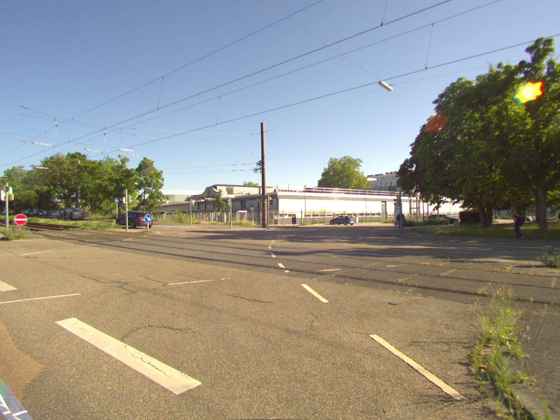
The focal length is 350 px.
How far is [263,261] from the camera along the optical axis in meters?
11.0

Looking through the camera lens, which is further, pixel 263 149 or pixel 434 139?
pixel 263 149

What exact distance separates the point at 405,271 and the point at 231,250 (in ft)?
25.2

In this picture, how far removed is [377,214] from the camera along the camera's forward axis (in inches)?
3162

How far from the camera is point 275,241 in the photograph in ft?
66.4

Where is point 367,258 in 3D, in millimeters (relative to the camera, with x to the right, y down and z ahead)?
(2880, 1558, 11685)

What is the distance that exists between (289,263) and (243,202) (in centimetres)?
6077

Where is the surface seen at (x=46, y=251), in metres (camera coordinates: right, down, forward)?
(-9.69, 1.69, 14.18)

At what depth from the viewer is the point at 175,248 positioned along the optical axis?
613 inches

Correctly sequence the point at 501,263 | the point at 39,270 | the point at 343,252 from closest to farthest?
the point at 39,270
the point at 501,263
the point at 343,252

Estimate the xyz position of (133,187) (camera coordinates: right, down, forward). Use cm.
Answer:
(-2430, -369, 5701)

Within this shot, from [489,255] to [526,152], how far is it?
11881 millimetres

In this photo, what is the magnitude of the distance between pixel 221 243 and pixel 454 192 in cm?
2452

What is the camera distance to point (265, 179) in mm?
37643

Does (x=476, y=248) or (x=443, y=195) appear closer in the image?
(x=476, y=248)

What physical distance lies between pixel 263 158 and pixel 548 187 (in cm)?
2432

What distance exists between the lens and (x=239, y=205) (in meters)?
72.0

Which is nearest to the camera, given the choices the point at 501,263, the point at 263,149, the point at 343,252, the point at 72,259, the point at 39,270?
the point at 39,270

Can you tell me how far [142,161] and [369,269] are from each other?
54.6 meters

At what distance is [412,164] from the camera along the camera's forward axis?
30028mm

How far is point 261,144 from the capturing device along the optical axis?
37582 mm

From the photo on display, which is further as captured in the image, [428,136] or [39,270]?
[428,136]

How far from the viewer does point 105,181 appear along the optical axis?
54254 millimetres
